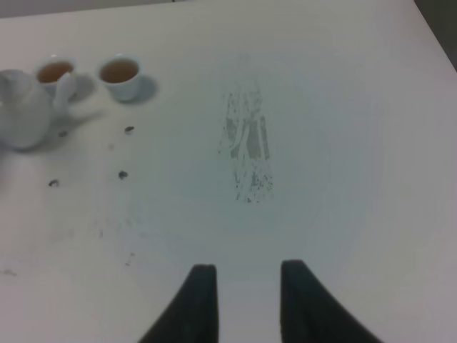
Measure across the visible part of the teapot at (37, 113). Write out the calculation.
Real span ≈ 7.3 cm
Endpoints: (37, 80), (37, 144)
Span in the image = 144 - 80 = 64 px
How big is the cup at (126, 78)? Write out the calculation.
Real span ≈ 5.3 cm
Endpoints: (109, 58), (138, 93)
Span in the image = √((138 - 109)² + (93 - 58)²) = 45 px
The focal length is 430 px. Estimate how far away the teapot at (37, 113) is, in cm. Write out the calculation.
Distance = focal length · real span / span in the image = 430 · 7.3 / 64 = 49.0 cm
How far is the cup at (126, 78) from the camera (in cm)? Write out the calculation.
Distance = focal length · real span / span in the image = 430 · 5.3 / 45 = 50.6 cm
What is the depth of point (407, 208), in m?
0.415
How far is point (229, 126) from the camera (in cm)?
49.5
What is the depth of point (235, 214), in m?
0.419
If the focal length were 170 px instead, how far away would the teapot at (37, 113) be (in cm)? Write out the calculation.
Distance = focal length · real span / span in the image = 170 · 7.3 / 64 = 19.4 cm
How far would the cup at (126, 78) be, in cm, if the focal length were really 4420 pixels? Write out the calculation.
Distance = focal length · real span / span in the image = 4420 · 5.3 / 45 = 520.6 cm
